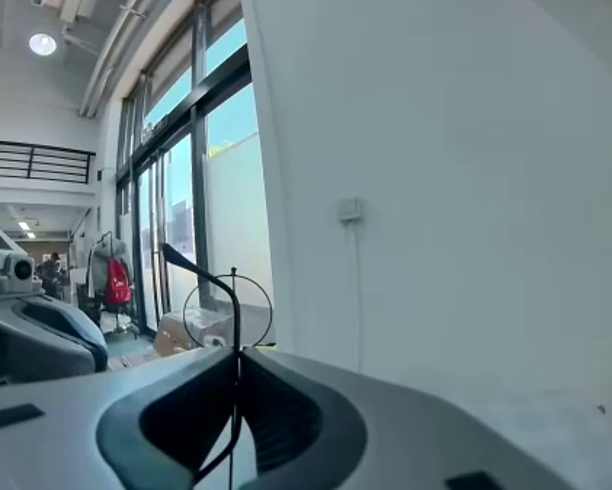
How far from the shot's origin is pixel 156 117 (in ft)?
6.998

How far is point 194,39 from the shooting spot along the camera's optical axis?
5.227 ft

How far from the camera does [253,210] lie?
1.413 metres

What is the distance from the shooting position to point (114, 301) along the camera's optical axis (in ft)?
6.132

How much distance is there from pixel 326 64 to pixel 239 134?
0.900m

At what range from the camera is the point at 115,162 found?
2600mm

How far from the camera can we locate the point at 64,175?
7.477 feet

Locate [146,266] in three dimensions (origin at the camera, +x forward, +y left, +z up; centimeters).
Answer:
(220.6, 193.4, -28.5)

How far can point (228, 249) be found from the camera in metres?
1.550

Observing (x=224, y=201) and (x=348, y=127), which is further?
(x=224, y=201)

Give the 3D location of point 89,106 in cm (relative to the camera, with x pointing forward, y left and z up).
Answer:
(241.5, 393.8, 275.3)

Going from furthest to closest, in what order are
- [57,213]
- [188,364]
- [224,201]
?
[57,213] > [224,201] > [188,364]

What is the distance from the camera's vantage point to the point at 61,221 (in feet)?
8.766

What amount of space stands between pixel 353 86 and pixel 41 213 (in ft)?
17.942

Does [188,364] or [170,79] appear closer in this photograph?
[188,364]

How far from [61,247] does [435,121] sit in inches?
224.48

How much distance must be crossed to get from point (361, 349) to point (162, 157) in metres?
2.502
